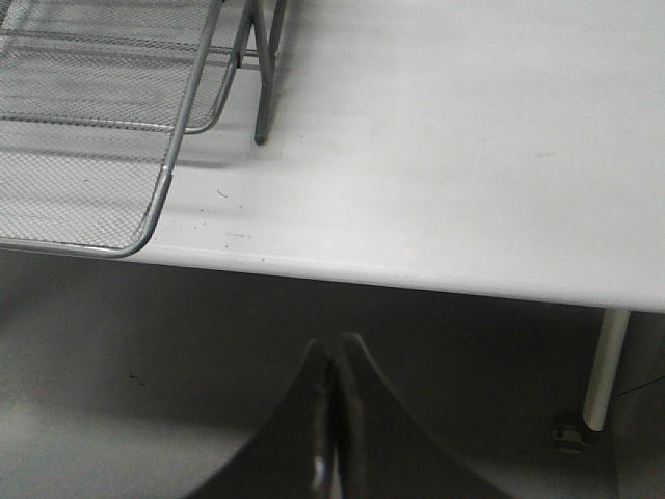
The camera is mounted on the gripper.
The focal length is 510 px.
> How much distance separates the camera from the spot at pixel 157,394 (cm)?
Roughly 110.3 cm.
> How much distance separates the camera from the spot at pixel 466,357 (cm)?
Roughly 109.0 cm.
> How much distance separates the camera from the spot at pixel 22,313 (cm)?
Roughly 120.4 cm.
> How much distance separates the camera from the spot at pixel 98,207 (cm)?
Roughly 43.0 cm.
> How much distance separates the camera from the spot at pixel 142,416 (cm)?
Roughly 108.6 cm.
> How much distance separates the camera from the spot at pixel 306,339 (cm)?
Roughly 113.1 cm.
